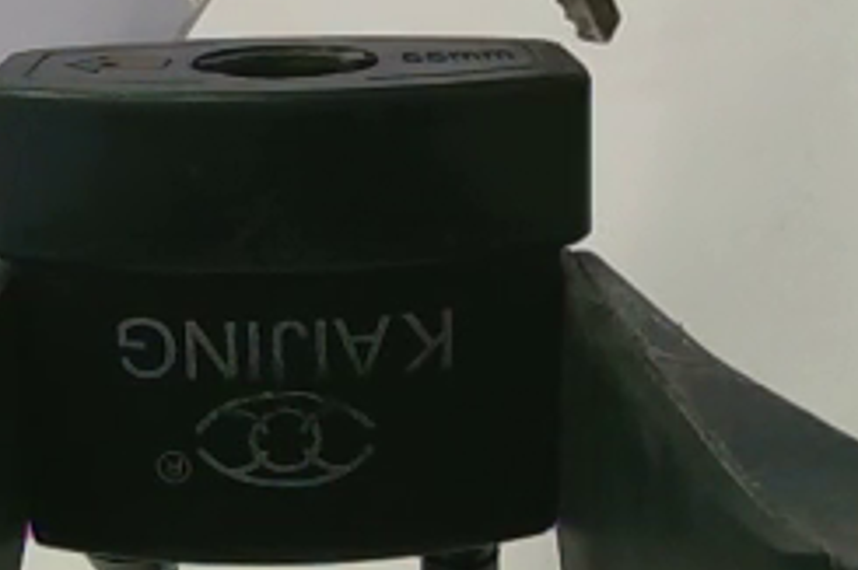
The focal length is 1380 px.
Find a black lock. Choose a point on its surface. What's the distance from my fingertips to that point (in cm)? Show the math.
Where the fingertips would meet: pixel (295, 267), depth ≈ 15.0 cm
Black lock: pixel (288, 253), depth ≈ 11.8 cm
Ahead = object depth − fingertip depth = 11.8 − 15.0 = -3.2 cm
Right of the fingertips ≈ 0.0 cm
Down from the fingertips ≈ -0.5 cm
Total distance = √(ahead² + right² + down²) = √((-3.2)² + 0.0² + (-0.5)²) = 3.2 cm
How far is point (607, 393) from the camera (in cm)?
10.9
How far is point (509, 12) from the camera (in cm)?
64.2
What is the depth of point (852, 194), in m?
0.442
